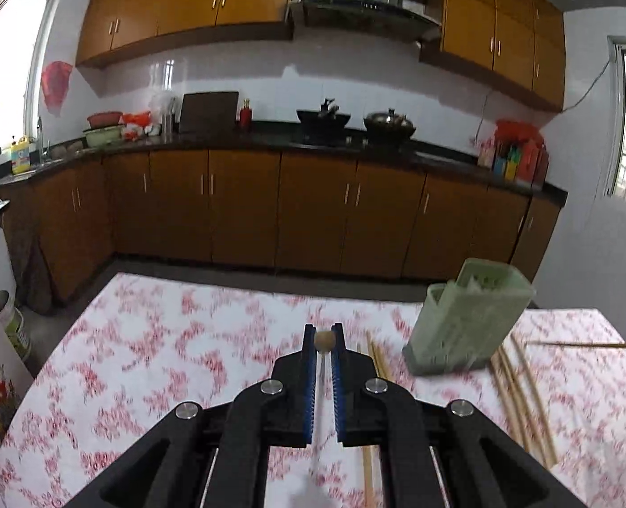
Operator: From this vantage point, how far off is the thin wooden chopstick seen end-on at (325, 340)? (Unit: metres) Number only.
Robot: 0.12
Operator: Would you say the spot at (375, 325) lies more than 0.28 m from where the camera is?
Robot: yes
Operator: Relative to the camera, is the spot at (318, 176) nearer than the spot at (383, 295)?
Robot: yes
